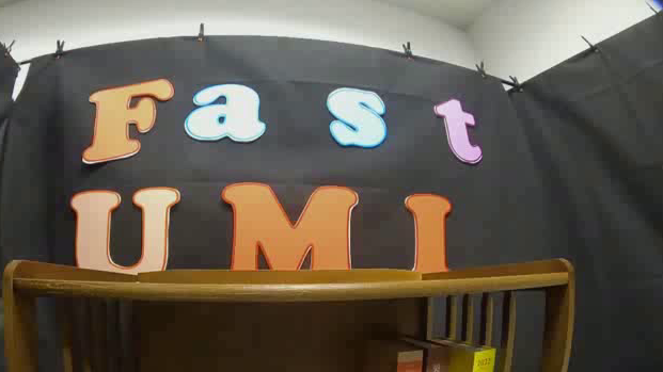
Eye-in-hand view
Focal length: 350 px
Compute the depth of the spot at pixel [309, 25] in camera coordinates. Report lengths in cm.
It's 134.2 cm away.

How far from the camera would you say the spot at pixel [495, 360] is? Report lengths in cm.
The depth is 39.9 cm.

Which of the spot at pixel [211, 124] or the spot at pixel [450, 360] is the shorter distance from the camera?
Pretty sure it's the spot at pixel [450, 360].

How far does the spot at pixel [309, 25] sit from the spot at pixel [255, 343]? Report lengths in cm.
Approximately 137.1 cm.

Given the spot at pixel [334, 187] and the spot at pixel [437, 38], return the one closer to the camera.
The spot at pixel [334, 187] is closer to the camera.

